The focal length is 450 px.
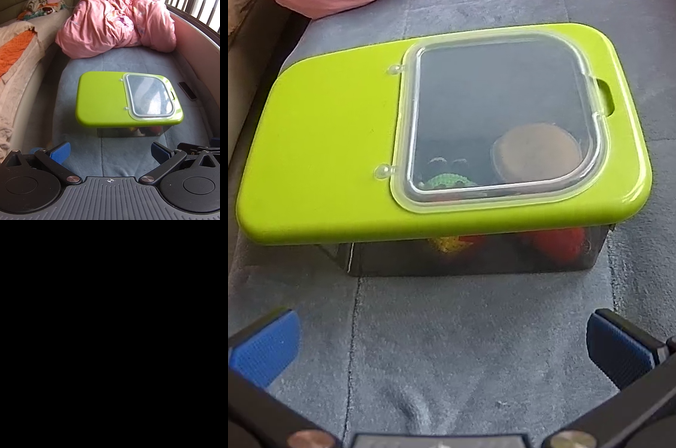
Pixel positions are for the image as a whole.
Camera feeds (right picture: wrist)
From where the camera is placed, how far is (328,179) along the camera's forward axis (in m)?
0.382

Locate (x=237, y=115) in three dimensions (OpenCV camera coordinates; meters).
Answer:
(-0.546, -0.273, 1.022)

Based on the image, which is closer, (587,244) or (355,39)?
(587,244)

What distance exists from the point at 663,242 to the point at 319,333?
38.2 cm

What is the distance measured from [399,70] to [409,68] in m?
0.011

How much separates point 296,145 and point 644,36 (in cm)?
51.5

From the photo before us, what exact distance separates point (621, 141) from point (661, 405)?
31.7cm

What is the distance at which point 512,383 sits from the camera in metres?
0.411

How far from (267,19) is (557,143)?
3.653ft

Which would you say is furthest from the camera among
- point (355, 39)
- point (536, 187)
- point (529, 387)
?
point (355, 39)

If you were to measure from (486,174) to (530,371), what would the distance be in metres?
0.198

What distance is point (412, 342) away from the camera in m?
0.448

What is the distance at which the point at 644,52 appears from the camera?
56.8 centimetres

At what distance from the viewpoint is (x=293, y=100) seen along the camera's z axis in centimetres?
44.0

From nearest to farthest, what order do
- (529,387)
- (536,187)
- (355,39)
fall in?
(536,187)
(529,387)
(355,39)

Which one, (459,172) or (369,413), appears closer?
(459,172)

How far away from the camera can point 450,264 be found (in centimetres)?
45.8

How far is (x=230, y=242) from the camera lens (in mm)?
935

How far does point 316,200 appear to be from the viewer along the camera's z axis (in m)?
0.375

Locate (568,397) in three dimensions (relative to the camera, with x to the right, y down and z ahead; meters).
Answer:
(0.110, 0.166, 0.394)

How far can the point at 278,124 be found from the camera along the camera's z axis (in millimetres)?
426

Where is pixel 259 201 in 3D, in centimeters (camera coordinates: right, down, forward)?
(-17.7, -2.0, 38.6)

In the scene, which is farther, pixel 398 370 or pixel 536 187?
pixel 398 370
